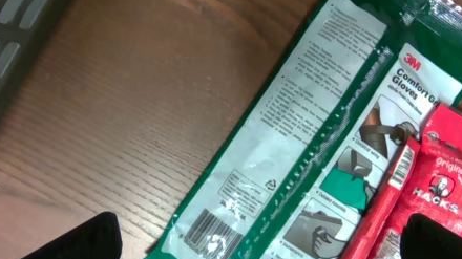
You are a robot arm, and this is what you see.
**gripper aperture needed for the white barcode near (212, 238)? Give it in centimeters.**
Around 3.7 cm, I'd say.

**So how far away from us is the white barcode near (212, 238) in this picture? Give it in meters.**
The camera is 0.259 m from the white barcode near (212, 238).

